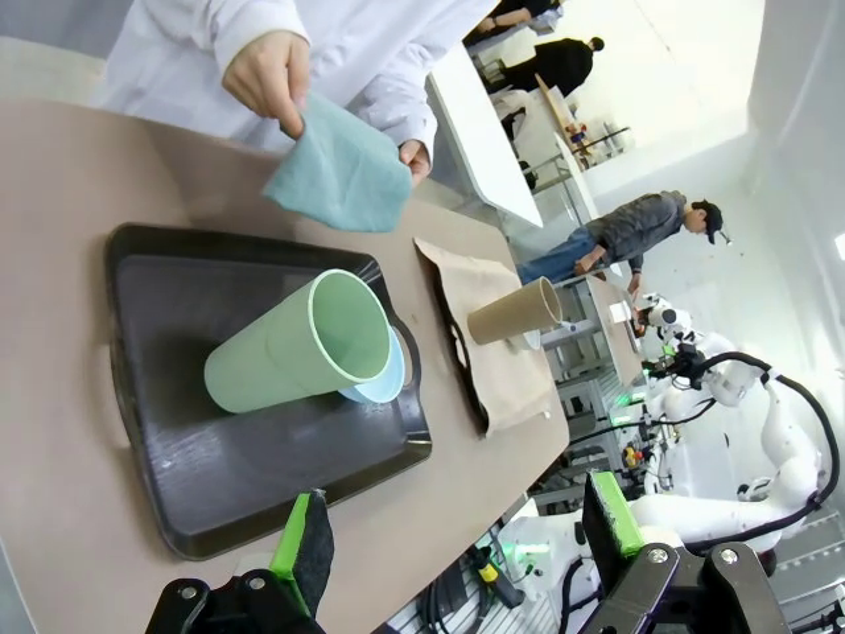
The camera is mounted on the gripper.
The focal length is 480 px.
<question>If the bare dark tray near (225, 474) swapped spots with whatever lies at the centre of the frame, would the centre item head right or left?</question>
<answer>left</answer>
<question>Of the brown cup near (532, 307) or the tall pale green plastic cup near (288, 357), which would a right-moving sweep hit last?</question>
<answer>the brown cup</answer>
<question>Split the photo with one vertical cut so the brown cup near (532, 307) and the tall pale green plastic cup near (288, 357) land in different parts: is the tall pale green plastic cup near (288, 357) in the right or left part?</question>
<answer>left</answer>
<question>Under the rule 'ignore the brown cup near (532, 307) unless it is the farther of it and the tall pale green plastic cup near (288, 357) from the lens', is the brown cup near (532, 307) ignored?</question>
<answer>no</answer>
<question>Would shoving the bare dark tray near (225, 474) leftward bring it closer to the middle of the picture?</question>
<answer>no</answer>
